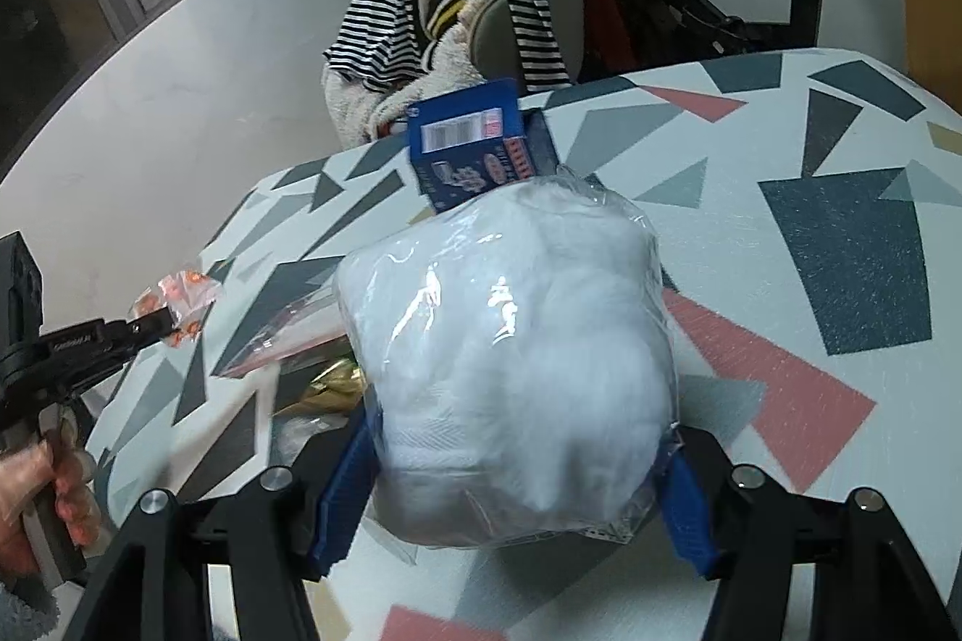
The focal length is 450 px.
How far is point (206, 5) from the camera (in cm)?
76.0
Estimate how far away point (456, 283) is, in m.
0.10
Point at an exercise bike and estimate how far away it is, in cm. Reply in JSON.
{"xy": [666, 22], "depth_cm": 90.7}
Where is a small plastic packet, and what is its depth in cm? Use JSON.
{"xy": [187, 294], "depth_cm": 24.1}
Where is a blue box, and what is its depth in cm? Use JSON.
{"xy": [473, 140], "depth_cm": 24.4}
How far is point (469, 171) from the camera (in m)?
0.26
